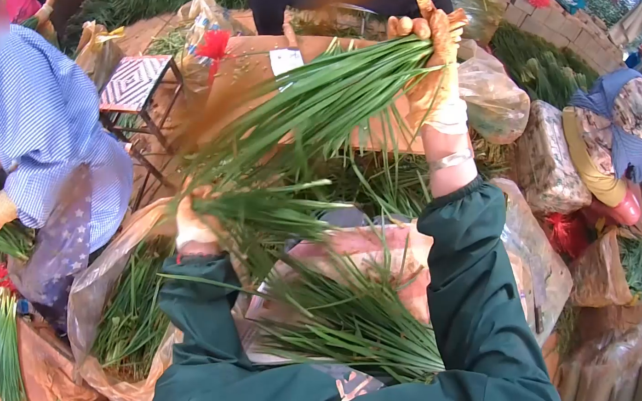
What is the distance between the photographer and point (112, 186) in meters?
0.557

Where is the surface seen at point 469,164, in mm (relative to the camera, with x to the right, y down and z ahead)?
(176, -40, 298)

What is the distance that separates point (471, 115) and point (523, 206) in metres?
0.420

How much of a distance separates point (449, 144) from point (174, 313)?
0.414 metres

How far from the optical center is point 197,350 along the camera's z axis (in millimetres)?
319

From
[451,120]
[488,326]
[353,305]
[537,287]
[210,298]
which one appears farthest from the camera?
[537,287]

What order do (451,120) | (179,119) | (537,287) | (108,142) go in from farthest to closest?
(179,119), (537,287), (108,142), (451,120)

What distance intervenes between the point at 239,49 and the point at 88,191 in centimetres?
57.5

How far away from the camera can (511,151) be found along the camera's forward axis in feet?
3.684

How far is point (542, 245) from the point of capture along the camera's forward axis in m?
0.743

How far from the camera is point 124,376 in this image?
0.520 m

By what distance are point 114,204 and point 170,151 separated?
0.478m

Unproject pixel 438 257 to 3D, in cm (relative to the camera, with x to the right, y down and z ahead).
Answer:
(14.6, 7.1, 32.5)

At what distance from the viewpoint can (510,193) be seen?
0.833 metres

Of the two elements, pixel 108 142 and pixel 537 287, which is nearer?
pixel 108 142

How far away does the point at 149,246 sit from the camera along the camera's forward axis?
773mm

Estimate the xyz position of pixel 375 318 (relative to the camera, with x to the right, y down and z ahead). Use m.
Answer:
(0.093, 0.194, 0.431)

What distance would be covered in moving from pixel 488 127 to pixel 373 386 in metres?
1.080

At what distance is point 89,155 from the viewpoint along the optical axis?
482 mm

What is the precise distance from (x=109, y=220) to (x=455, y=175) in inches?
28.75

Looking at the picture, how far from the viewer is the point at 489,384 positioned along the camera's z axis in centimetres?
18.3
